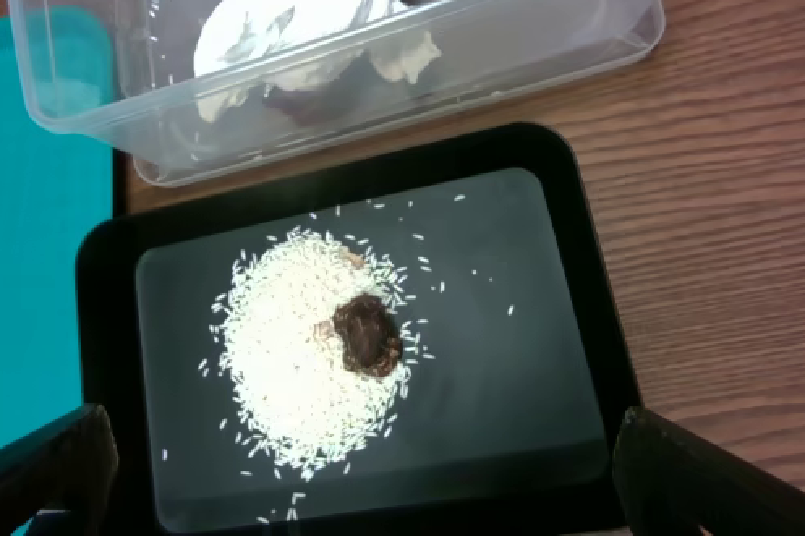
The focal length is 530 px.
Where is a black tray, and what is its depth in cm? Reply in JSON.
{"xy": [460, 473], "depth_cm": 27.1}
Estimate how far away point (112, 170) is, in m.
0.339
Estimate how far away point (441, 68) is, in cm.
27.9
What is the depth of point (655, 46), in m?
0.291
